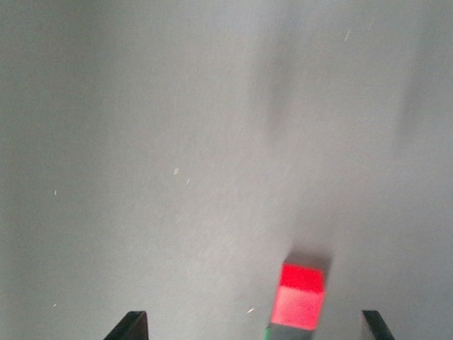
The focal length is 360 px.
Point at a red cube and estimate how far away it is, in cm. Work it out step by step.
Pixel: (300, 292)
Endpoints: (293, 326), (306, 267)
Size in the image = sqrt((306 - 293)^2 + (326 - 267)^2) = 60 px
True size: about 5.0 cm
Depth = focal length * true size / size in the image = 360 * 5.0 / 60 = 30.0 cm
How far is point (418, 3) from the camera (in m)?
0.244
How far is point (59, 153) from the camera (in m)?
0.293
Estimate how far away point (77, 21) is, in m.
0.261
